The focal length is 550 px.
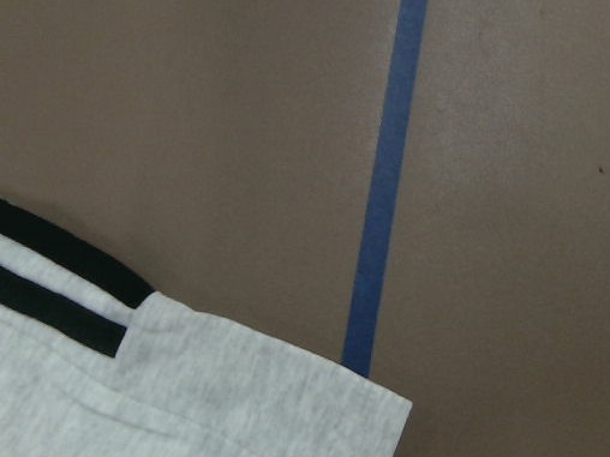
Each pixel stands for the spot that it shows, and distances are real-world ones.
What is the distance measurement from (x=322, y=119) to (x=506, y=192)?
7.2 cm

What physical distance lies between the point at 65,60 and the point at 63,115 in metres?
0.023

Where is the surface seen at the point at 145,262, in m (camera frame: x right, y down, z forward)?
(-0.057, 0.012, 0.202)

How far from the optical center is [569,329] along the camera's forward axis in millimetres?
186

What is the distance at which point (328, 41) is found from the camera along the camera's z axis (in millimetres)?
213

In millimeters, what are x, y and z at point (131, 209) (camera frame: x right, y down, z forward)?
(-64, -7, 206)

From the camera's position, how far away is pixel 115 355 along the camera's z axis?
0.195m

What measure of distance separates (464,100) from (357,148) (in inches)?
1.72

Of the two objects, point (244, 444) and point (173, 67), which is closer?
point (244, 444)

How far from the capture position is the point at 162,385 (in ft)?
0.632

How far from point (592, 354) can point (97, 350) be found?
169 mm

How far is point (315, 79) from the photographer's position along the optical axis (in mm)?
211

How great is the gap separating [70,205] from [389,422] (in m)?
0.139

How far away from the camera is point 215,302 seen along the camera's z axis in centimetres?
19.7

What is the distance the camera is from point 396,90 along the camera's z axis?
0.207m

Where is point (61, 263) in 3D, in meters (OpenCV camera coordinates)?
(-0.088, 0.013, 0.203)

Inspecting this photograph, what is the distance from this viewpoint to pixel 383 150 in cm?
20.3

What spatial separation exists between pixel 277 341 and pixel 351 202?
56 millimetres

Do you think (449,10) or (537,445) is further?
(449,10)

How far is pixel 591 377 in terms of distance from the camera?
7.20 inches
